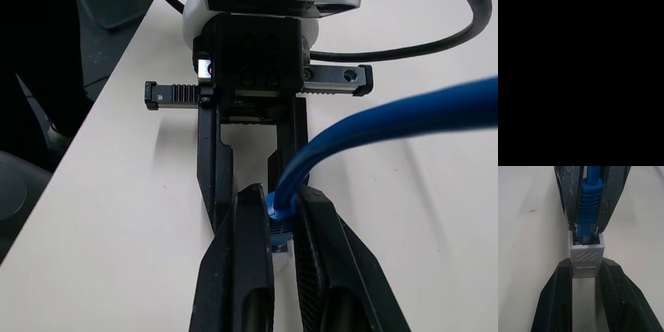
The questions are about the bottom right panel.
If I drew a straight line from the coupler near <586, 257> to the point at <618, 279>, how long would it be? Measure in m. 0.022 m
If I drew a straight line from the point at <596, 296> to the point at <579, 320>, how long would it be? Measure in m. 0.019 m
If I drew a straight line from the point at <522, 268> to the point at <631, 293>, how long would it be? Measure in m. 0.080 m
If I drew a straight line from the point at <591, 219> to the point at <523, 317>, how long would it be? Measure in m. 0.074 m
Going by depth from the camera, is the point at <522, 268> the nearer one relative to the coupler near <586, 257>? no
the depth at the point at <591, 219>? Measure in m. 0.068 m
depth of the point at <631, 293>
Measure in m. 0.063 m
